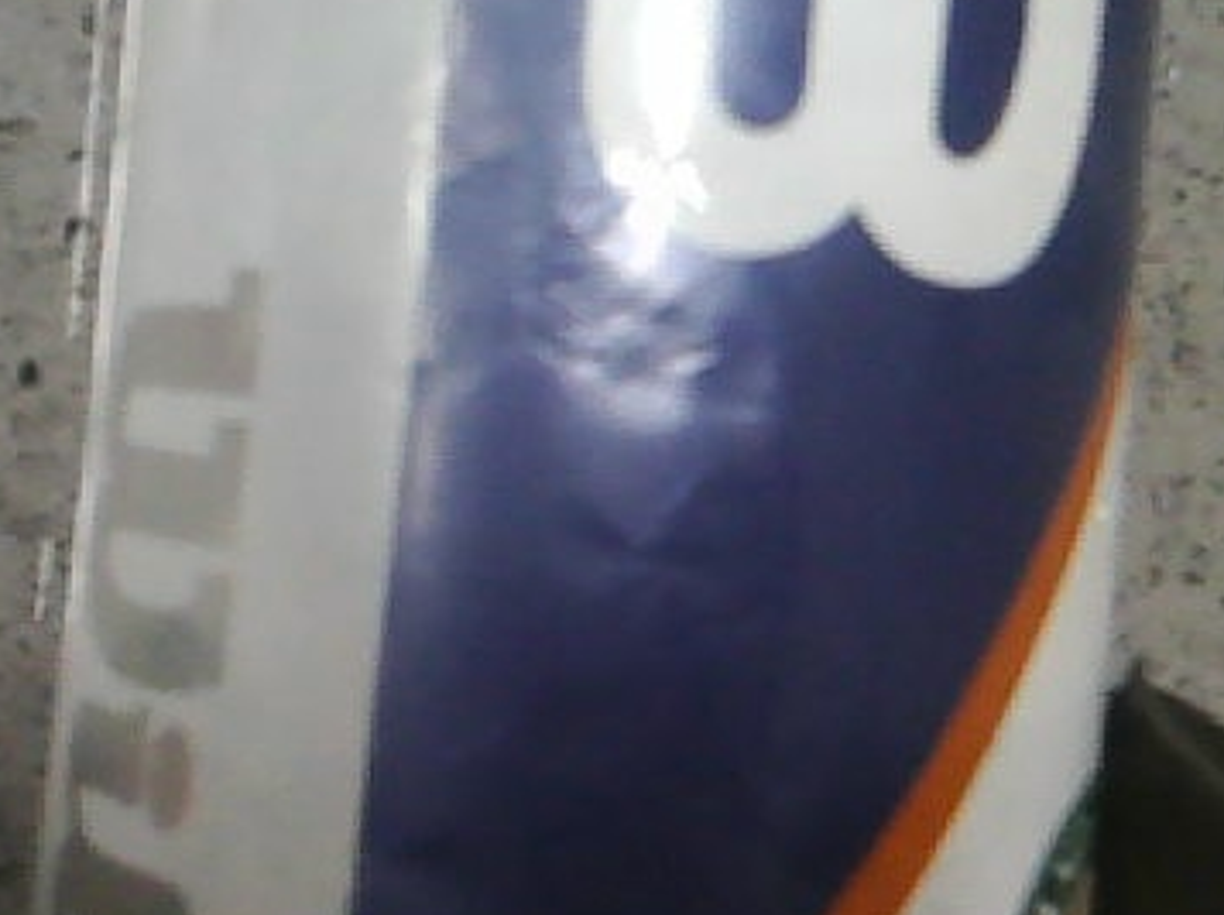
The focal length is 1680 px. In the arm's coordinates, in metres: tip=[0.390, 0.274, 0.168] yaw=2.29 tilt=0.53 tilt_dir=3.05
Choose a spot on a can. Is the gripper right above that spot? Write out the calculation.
Can: at (584, 656)
Where the gripper would land: (543, 838)
Offset right in the image ≈ -0.013 m (measured parallel to the ground, though from here the point appears right of the landing spot)
Offset up in the image ≈ 0.018 m
Image right, in the arm's axes = (cos(yaw), sin(yaw)) = (cos(2.29), sin(2.29)) = (-0.659, 0.752)
Image up, in the arm's axes = (-sin(yaw), cos(yaw)) = (-0.752, -0.659)
Move = offset right · image right + offset up · image up = -0.013 · (-0.659, 0.752) + 0.018 · (-0.752, -0.659) = (-0.005, -0.022) m
New position = tip + move = (0.390, 0.274) + (-0.005, -0.022) = (0.385, 0.252) m
Length of the move = √((-0.005)² + (-0.022)²) = 0.023 m
Lined up (within 0.02 m)? 0.023 ≥ 0.02, so no
